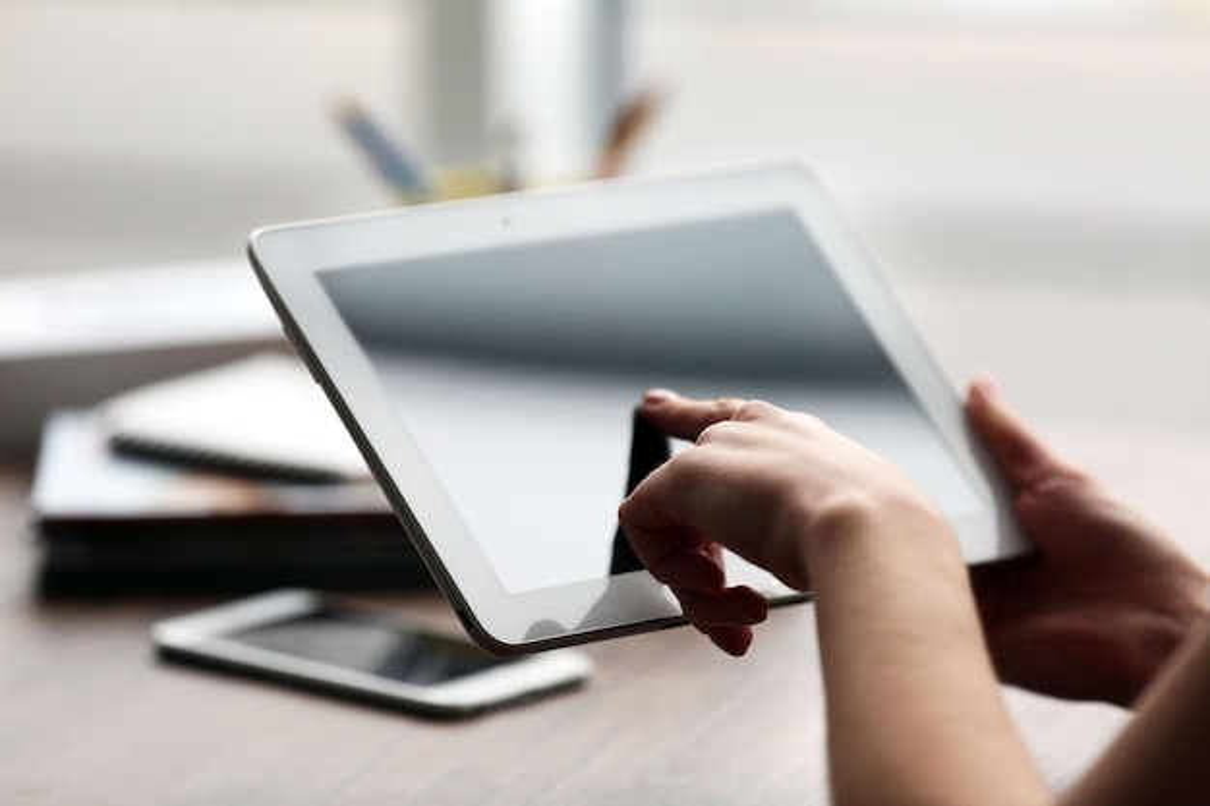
**Question:** Is it the stack of book @ (213, 491) or the tablet @ (575, 356) that's farther from the camera?
**Answer:** The stack of book

**Question:** How far is the stack of book @ (213, 491) from the pencil @ (381, 151)?
**Answer:** About 0.24 meters

**Question:** How distant is the spiral notebook @ (238, 422) from the tablet @ (575, 356)?
**Answer:** About 0.29 meters

**Question:** Estimate the actual length of the tablet @ (575, 356).
**Answer:** About 0.23 meters

